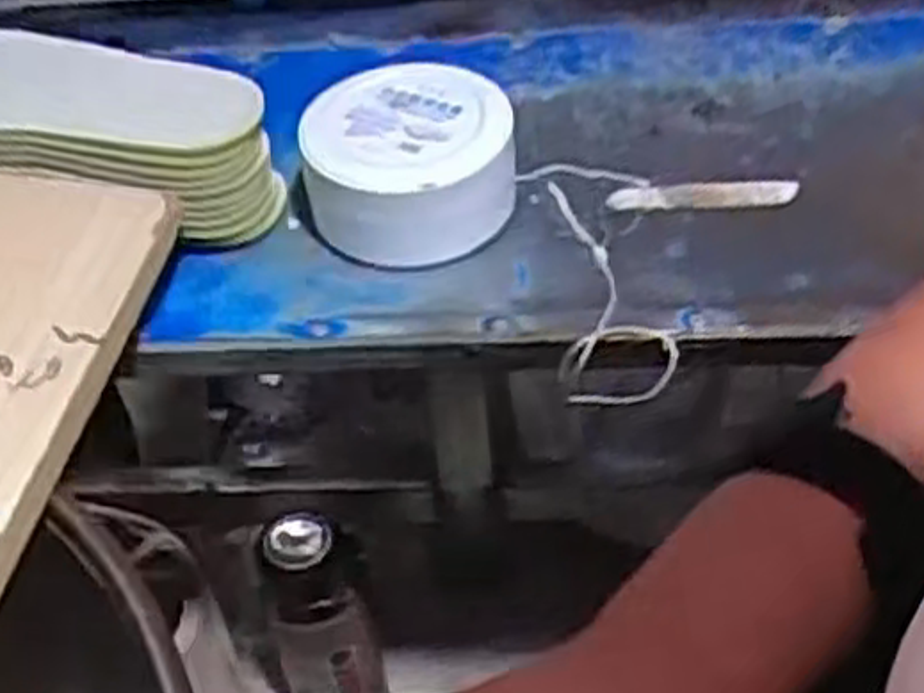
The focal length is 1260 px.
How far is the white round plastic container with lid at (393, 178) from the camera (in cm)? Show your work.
Edges: (299, 166), (517, 166)
Physical size ≈ 10.9 cm
Size in pixels = 517 − 299 = 218 px
Depth = focal length × physical size / size in pixels = 1260 × 10.9 / 218 = 63.0 cm
